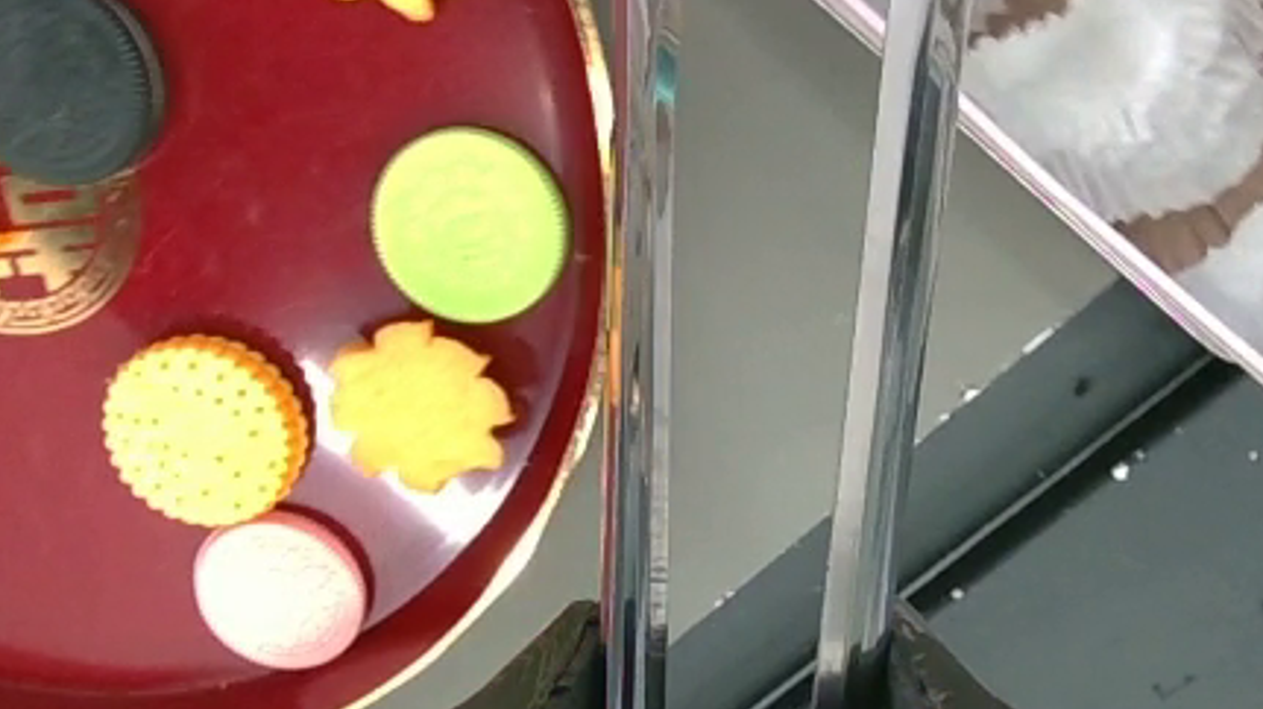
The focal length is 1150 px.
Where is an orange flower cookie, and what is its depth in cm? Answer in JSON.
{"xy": [417, 405], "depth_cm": 27.1}
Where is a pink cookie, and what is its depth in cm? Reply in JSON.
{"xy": [282, 587], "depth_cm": 29.9}
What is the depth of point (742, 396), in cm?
29.0
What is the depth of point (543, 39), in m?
0.249
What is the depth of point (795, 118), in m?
0.263
